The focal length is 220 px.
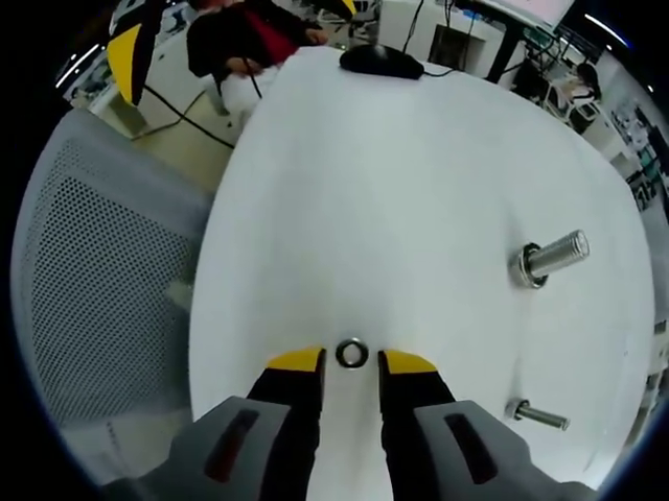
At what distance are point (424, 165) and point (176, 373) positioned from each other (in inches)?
10.29

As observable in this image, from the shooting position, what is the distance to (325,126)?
178mm

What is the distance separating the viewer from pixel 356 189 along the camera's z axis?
15.6cm

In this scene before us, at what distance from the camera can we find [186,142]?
48.73 inches

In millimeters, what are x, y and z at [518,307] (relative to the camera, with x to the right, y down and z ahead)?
(135, 40, 127)

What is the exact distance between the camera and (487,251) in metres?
0.141

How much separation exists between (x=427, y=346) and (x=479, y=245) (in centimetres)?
8.2

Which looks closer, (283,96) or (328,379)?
(328,379)

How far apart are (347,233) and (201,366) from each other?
14.2 centimetres

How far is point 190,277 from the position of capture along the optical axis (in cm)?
14.4

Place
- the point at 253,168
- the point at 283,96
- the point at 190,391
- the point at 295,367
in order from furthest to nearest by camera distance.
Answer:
1. the point at 283,96
2. the point at 253,168
3. the point at 190,391
4. the point at 295,367

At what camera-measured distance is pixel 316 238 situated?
0.145 meters

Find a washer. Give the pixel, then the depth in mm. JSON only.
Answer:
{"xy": [352, 354], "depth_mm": 123}

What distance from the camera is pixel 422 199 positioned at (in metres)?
0.153

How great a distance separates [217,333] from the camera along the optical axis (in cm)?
12.7

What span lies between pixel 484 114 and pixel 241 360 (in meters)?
0.353

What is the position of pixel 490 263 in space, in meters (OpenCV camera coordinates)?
(0.110, 0.006, 0.138)

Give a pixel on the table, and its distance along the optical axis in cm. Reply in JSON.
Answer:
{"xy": [345, 209], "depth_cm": 15.1}
